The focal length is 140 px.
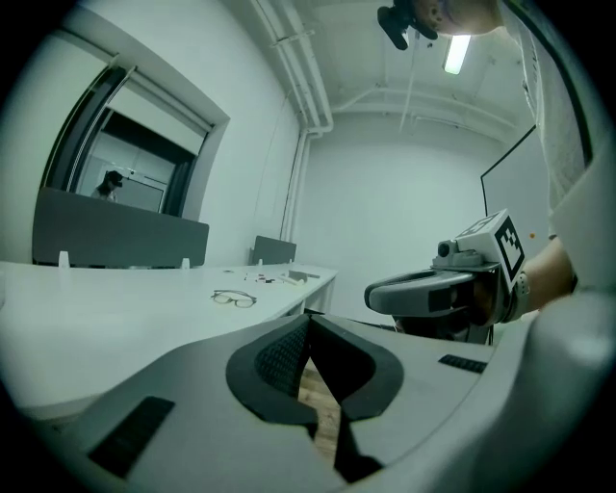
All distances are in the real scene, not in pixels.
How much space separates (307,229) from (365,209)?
0.832 meters

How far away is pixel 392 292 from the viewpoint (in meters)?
0.109

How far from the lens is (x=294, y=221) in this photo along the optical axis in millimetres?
1938

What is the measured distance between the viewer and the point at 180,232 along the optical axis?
1.913 ft

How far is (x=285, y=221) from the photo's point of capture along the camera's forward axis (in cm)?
186.0

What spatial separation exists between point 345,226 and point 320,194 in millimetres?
600

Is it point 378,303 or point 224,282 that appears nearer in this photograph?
point 378,303

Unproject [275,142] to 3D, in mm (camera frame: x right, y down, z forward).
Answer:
(-375, -1138, 1392)

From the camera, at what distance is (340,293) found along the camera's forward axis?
6.009 ft

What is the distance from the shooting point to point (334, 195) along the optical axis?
6.453ft

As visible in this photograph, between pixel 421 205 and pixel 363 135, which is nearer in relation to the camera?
pixel 421 205

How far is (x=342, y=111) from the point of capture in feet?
6.716

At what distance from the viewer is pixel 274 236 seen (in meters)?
1.703

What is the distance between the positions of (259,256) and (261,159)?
0.918m

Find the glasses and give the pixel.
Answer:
(234, 298)

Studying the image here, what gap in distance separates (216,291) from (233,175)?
0.872 m

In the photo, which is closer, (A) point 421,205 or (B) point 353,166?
(A) point 421,205

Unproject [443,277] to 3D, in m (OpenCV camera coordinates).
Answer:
(0.117, 0.029, 0.100)
